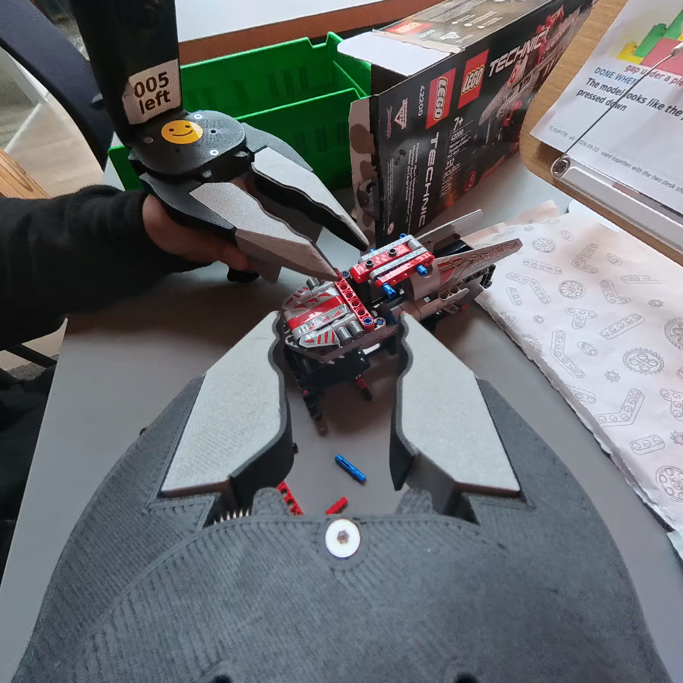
**Question:** hey which is further back, pixel (24,305) or the blue pin at (349,467)
**Answer:** Pixel (24,305).

**Question:** What's the length of the vector from the blue pin at (349,467) to pixel (24,305) in m?
**Answer:** 0.348 m.

**Question:** Could you figure out which of pixel (639,61) and pixel (259,343) is farther away?
**Answer:** Pixel (639,61).

